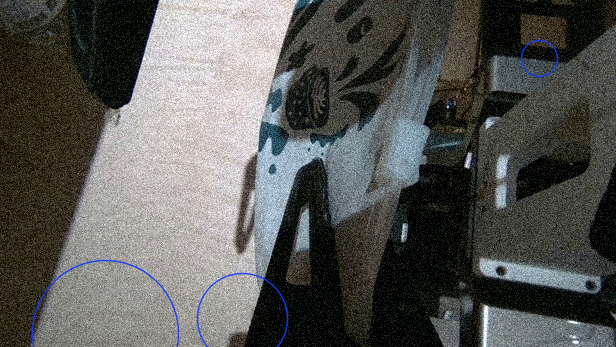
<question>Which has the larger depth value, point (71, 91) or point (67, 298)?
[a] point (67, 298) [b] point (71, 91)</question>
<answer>b</answer>
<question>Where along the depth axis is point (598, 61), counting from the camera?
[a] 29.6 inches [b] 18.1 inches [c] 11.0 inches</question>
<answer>c</answer>
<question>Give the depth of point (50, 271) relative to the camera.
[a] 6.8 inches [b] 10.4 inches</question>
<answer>b</answer>
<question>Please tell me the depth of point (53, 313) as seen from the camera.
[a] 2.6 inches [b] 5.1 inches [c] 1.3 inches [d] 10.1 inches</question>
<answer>d</answer>
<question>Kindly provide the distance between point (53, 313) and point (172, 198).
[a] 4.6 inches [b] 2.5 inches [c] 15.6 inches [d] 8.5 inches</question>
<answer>a</answer>
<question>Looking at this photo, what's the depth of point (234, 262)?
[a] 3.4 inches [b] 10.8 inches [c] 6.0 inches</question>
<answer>b</answer>
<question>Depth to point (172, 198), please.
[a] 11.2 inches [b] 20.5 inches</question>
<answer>a</answer>
